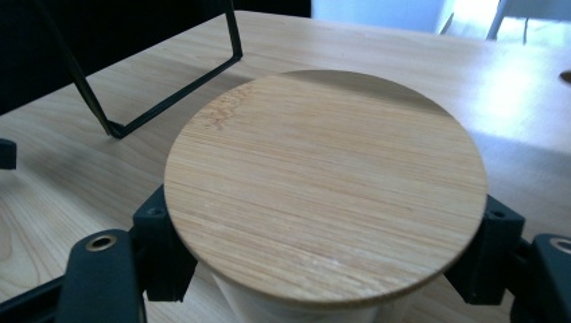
Is the spot at pixel (160, 182) located more distant from the camera compared to the spot at pixel (450, 98)? True or false?
=> False
Tell which is farther away: the spot at pixel (205, 82) or the spot at pixel (98, 154). Reply in plain English.
=> The spot at pixel (205, 82) sits farther back.
Can you tell how far the spot at pixel (220, 26) is from the camera? Reply in plain English.
=> Approximately 51.5 cm.
Is the spot at pixel (23, 65) or the spot at pixel (533, 112) the nearer one? Reply in plain English.
=> It looks like the spot at pixel (533, 112) is nearer.
I'm wondering how far the spot at pixel (160, 182) is from the spot at pixel (450, 98). Reply in plain English.
=> It comes to 28.5 cm.
Estimate the distance that separates the spot at pixel (98, 154) and the spot at pixel (220, 26). Reply in plain English.
=> That's roughly 34.3 cm.
